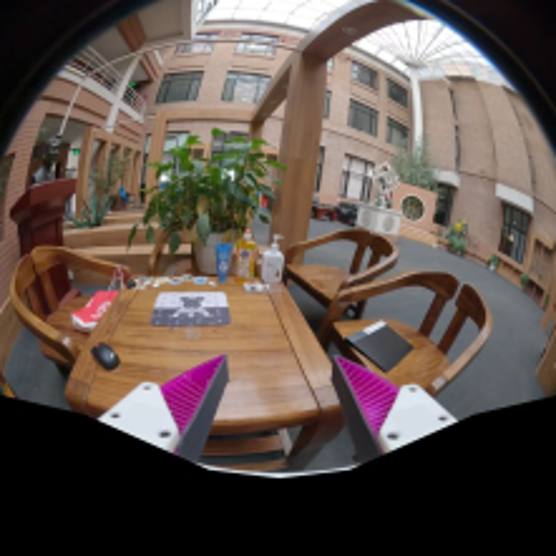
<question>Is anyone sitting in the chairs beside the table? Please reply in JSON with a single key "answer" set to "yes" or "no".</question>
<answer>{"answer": "no"}</answer>
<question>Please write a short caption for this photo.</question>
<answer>A robot gripper faces a wooden table in a sunlit indoor courtyard.</answer>
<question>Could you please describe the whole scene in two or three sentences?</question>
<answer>A wooden table with wooden armchairs around it stands in a bright indoor courtyard with brick walls and a glazed roof. On the table are a computer mouse, a grey and white patterned mat, some bottles and other small items, with a large leafy potted plant behind them. Two gripper fingers with magenta inner surfaces reach in from the bottom of the view.</answer>
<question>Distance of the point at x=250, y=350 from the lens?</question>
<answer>54.4 centimeters</answer>
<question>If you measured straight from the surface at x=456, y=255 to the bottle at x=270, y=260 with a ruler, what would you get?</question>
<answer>867.2 centimeters</answer>
